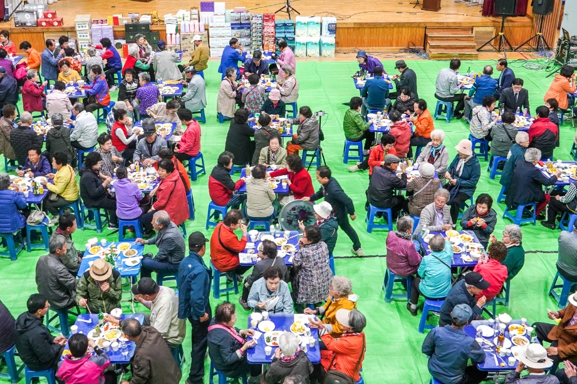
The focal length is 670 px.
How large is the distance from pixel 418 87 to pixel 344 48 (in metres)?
3.57

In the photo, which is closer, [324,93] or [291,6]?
[324,93]

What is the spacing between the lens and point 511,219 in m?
10.7

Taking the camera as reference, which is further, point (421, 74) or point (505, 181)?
point (421, 74)

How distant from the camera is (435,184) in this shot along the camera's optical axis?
9.45 meters

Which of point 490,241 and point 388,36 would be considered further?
point 388,36

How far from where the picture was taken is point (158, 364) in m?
6.67

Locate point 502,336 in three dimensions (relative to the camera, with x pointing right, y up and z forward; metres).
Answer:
(2.21, -1.49, 7.18)

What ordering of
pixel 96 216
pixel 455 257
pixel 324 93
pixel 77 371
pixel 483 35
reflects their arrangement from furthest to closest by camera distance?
pixel 483 35, pixel 324 93, pixel 96 216, pixel 455 257, pixel 77 371

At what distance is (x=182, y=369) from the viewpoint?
7.85 metres

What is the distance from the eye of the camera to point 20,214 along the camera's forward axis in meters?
9.45

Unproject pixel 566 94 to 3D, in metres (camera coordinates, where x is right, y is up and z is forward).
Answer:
(5.34, 1.89, 13.08)

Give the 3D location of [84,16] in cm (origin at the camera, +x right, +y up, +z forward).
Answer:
(-538, 462, 1724)

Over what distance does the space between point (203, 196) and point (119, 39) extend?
26.1 feet

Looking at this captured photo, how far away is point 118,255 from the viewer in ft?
27.1

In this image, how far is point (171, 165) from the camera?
912 cm

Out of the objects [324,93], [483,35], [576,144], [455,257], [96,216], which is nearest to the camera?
[455,257]

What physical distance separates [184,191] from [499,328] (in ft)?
14.6

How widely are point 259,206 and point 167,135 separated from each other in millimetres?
2689

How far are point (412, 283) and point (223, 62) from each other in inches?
295

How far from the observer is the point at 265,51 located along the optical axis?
55.3 feet

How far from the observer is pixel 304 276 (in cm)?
794

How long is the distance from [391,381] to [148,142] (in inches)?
201
